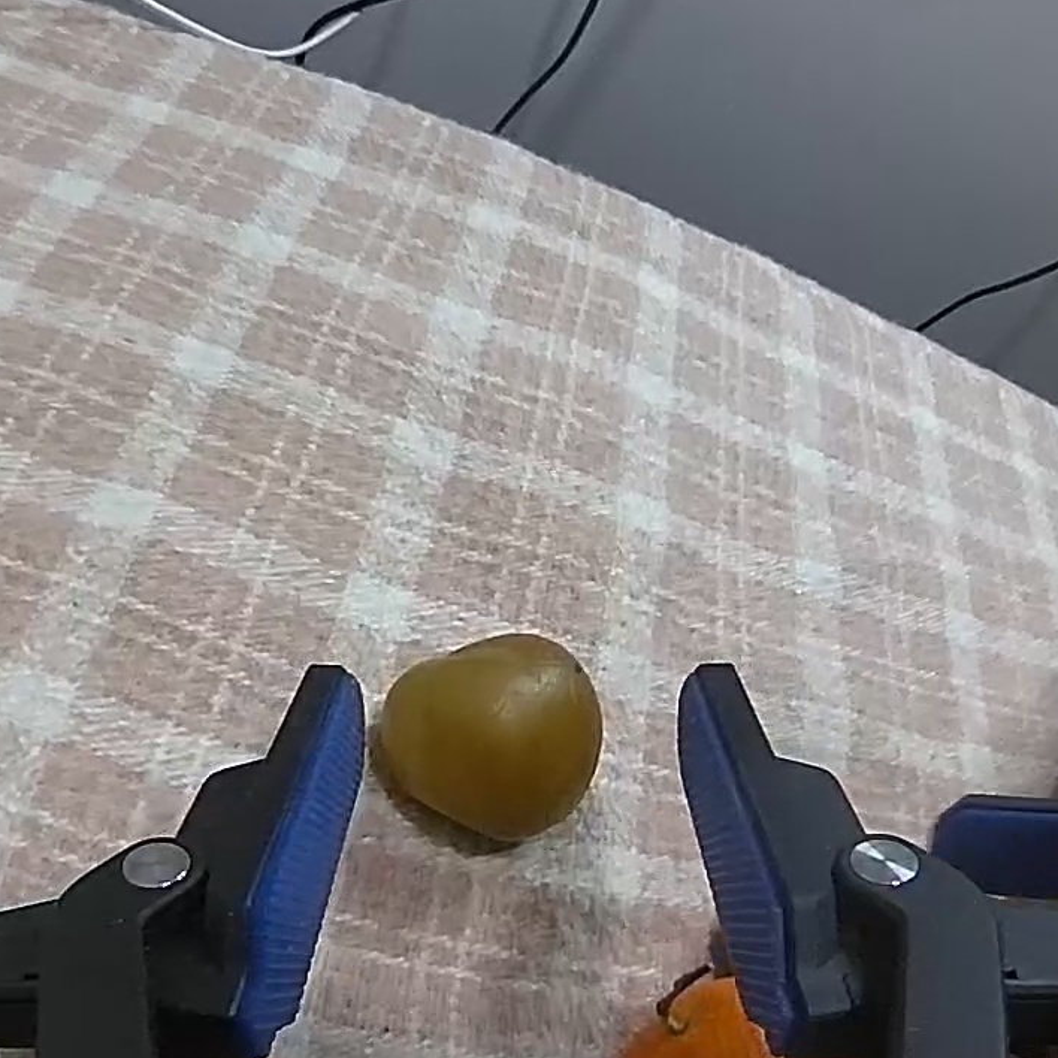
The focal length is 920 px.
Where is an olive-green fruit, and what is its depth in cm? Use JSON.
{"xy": [493, 753], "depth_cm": 13.0}
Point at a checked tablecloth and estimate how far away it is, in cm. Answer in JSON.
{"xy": [97, 357], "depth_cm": 16.5}
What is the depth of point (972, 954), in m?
0.063
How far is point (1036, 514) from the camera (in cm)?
26.8
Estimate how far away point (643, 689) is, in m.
0.171
